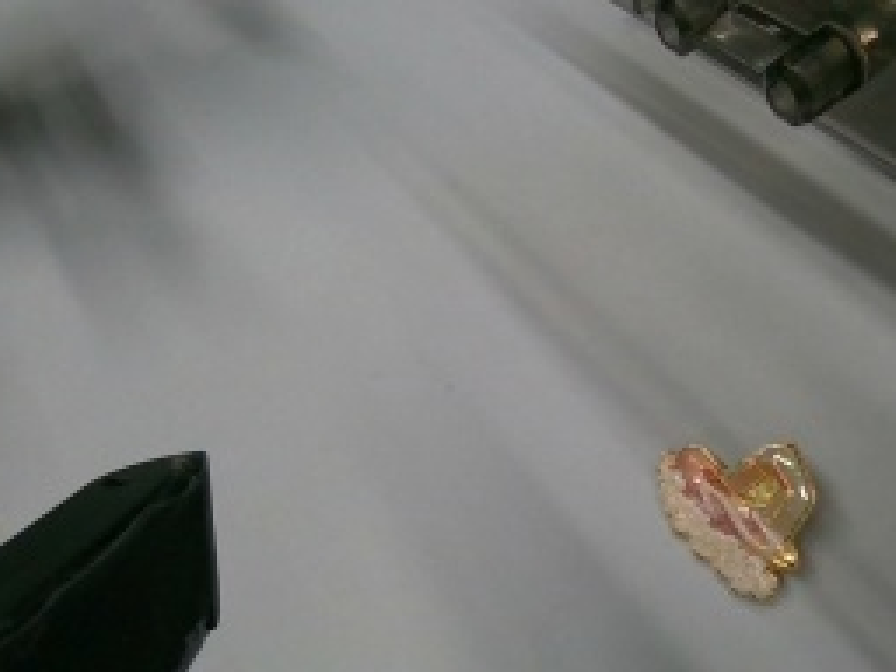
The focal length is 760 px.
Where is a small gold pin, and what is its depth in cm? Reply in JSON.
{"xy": [740, 509], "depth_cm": 16.3}
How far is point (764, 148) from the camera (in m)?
0.216
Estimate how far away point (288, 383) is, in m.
0.219
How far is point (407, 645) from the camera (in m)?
0.175
